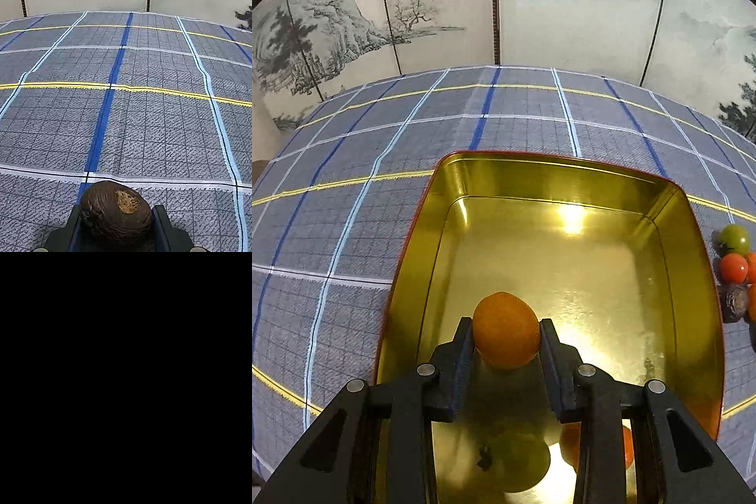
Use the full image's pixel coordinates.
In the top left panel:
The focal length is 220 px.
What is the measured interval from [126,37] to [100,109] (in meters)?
0.19

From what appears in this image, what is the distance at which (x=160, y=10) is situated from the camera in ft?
2.40

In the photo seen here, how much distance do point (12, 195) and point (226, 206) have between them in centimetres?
14.4

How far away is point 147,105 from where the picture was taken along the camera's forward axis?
20.0 cm

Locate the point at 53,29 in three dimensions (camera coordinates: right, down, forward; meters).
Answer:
(-0.133, -0.186, 0.373)

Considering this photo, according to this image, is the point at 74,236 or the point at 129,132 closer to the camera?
the point at 74,236

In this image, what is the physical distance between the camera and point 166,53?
0.948 feet

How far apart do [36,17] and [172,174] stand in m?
0.51

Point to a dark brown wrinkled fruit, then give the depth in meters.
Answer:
[116,213], 0.095 meters

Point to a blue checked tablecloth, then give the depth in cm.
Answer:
(155,128), 17.8 cm

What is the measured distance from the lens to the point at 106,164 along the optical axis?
14.9cm

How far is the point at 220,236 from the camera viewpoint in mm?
112

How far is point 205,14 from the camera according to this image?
680 mm

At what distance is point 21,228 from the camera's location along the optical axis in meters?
0.11

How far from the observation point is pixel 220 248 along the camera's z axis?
4.16 inches

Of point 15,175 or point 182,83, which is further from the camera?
point 182,83

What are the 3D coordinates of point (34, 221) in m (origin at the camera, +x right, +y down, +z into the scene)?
(-0.056, 0.057, 0.117)

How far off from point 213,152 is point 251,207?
5.2cm

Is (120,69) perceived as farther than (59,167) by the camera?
Yes
